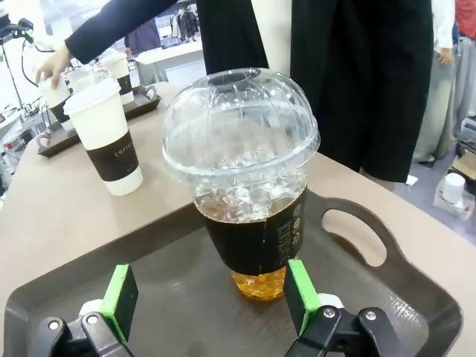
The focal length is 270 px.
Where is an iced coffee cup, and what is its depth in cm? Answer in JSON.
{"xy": [242, 134], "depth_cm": 12.4}
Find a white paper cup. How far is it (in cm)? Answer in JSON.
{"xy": [94, 111], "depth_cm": 30.7}
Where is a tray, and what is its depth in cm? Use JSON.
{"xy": [192, 312], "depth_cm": 22.2}
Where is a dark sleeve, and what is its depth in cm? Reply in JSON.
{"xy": [402, 22], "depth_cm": 28.4}
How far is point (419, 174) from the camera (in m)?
1.634
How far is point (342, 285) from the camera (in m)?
0.220
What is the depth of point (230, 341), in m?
0.196
